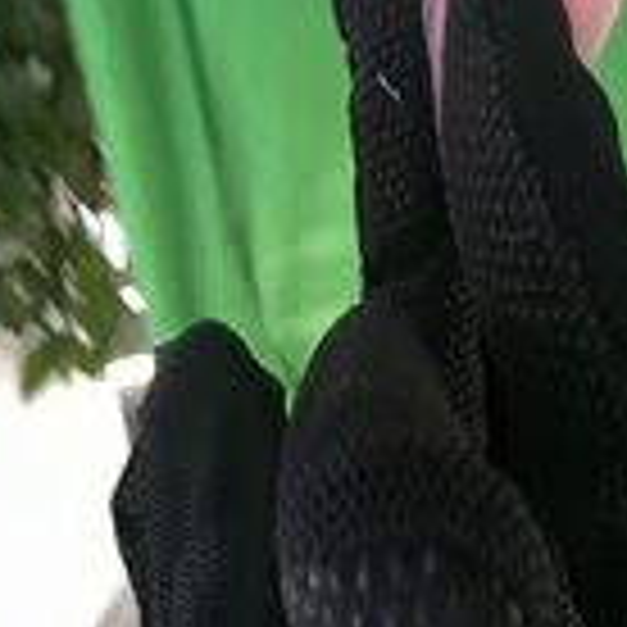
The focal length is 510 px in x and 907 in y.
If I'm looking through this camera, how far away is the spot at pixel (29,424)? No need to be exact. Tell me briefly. It's 2.9 metres away.
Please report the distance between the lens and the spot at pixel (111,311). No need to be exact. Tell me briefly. 2.9 metres from the camera.
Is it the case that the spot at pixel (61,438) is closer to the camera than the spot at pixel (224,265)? No.
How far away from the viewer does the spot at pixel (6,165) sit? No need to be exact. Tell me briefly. It's roughly 2.7 metres from the lens.
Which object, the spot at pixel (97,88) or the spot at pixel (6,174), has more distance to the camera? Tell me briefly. It's the spot at pixel (6,174).
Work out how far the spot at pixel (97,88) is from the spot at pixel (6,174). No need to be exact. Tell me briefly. ~1.7 metres
